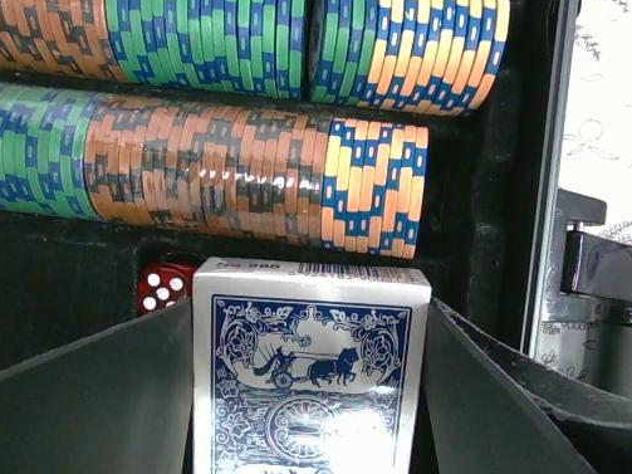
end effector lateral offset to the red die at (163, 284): Left by 0.046m.
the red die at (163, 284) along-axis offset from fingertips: 0.011m.
